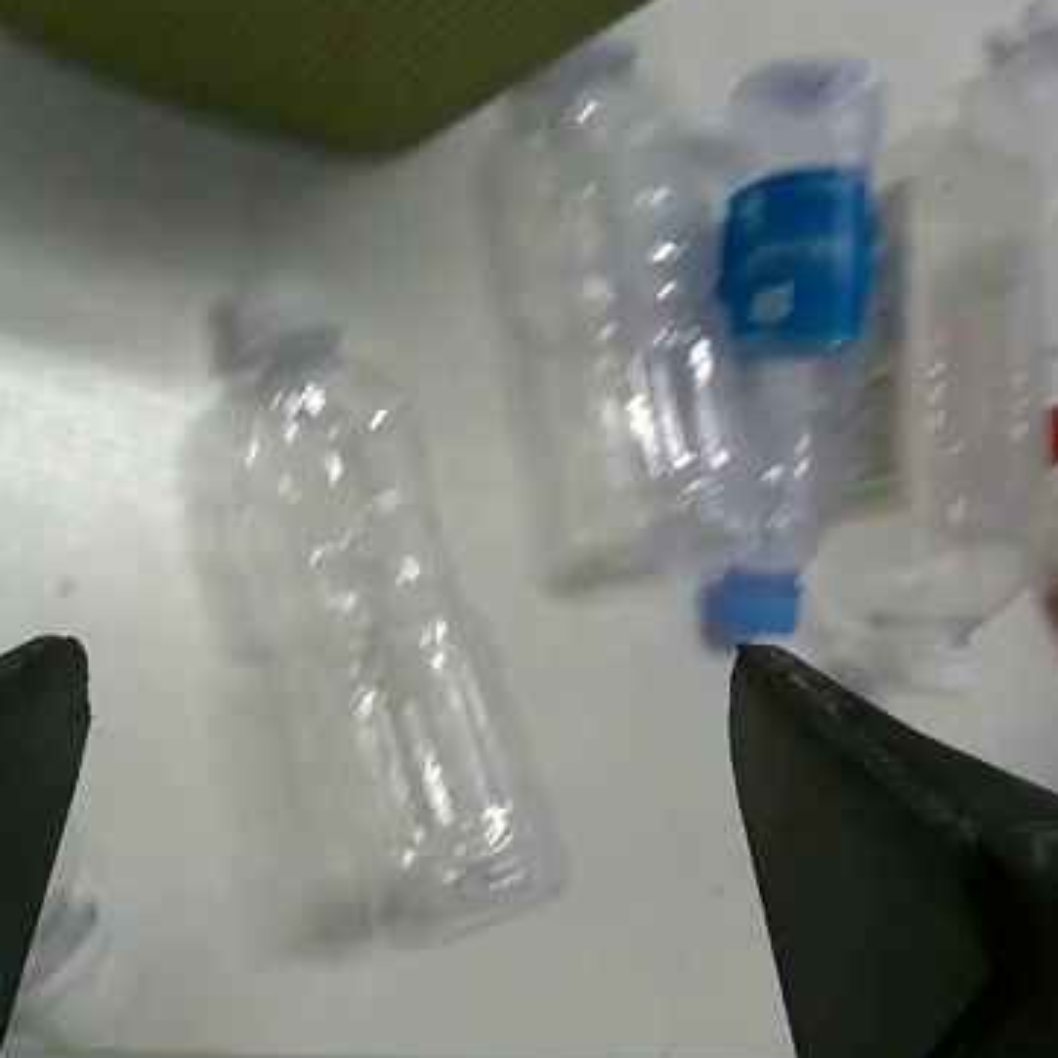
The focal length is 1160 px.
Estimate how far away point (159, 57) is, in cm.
35.2
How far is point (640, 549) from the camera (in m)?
0.456
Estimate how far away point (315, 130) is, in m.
0.390
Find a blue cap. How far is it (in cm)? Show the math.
Pixel: (748, 608)
Opposite edges: (701, 606), (798, 606)
Apparent span = 798 - 701 = 97 px
True span ~ 3.8 cm
Depth = focal length * true span / apparent span = 1160 * 3.8 / 97 = 45.4 cm
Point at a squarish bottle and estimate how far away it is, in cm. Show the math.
Pixel: (370, 631)
Opposite edges: (255, 294), (476, 928)
Apparent span = sqrt((476 - 255)**2 + (928 - 294)**2) = 671 px
True span ~ 23.0 cm
Depth = focal length * true span / apparent span = 1160 * 23.0 / 671 = 39.8 cm
